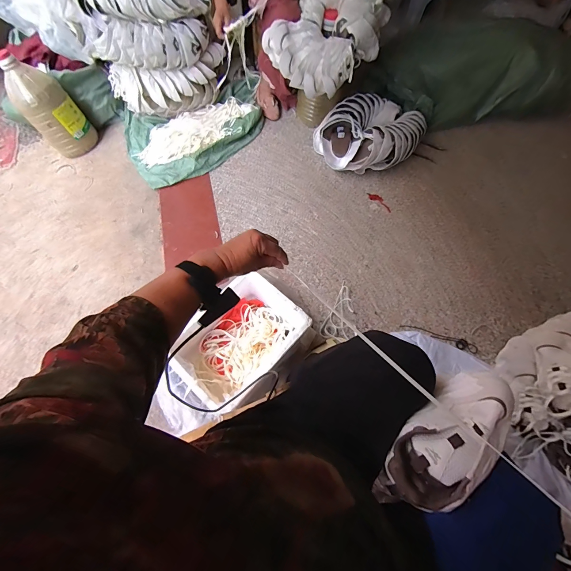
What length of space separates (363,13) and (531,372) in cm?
122.4

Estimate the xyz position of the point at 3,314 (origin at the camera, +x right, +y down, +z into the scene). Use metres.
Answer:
(-1.012, 0.103, 1.048)

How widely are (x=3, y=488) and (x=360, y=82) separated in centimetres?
175.4

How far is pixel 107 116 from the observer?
137.7 centimetres

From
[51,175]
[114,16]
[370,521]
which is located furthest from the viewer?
[51,175]

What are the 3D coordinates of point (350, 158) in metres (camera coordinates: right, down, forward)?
(0.268, -0.531, 1.222)

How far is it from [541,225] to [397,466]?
1.232 metres

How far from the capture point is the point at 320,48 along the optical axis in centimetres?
101.5

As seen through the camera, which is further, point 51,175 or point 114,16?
point 51,175

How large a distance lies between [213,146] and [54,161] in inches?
30.81

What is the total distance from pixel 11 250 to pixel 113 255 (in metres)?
0.501

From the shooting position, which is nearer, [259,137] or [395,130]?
[395,130]

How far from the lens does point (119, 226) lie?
1.170 meters

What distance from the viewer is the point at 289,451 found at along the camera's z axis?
0.389 meters

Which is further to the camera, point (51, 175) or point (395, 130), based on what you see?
point (51, 175)

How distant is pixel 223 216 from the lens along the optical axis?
1157 millimetres

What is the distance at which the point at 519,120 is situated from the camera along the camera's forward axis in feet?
4.852

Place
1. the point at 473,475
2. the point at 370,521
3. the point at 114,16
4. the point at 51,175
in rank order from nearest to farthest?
the point at 370,521 → the point at 473,475 → the point at 114,16 → the point at 51,175

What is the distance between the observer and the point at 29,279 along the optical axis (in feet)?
3.666

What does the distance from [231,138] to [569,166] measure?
1.520 m

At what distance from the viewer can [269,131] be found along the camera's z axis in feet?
4.483

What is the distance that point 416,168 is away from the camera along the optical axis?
1.303m

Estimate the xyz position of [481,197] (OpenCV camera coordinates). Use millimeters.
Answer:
(816, -371, 1241)
